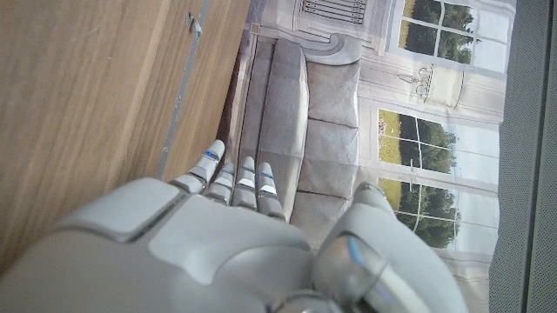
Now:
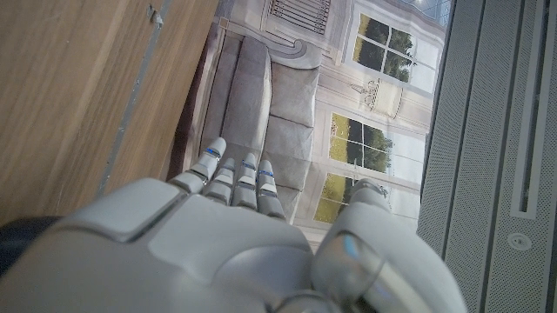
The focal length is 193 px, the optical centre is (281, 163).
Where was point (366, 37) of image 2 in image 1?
[413, 19]
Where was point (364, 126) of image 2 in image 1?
[418, 120]
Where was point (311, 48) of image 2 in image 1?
[349, 40]
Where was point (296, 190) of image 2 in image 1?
[342, 199]
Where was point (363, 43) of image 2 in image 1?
[410, 26]
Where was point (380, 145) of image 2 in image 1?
[440, 141]
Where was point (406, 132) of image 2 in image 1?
[472, 123]
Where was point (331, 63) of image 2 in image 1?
[373, 54]
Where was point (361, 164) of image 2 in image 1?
[419, 165]
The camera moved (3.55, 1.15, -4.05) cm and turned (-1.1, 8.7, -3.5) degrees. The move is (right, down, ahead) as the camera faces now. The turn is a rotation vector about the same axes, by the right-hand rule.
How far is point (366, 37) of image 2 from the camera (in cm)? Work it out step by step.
Match in image 1: (413, 19)
Lens distortion: small, but non-square pixels can throw off triangulation
Depth ≈ 66.9 cm
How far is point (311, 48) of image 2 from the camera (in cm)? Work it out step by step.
Match in image 1: (349, 40)
Lens distortion: small, but non-square pixels can throw off triangulation
Depth ≈ 62.4 cm
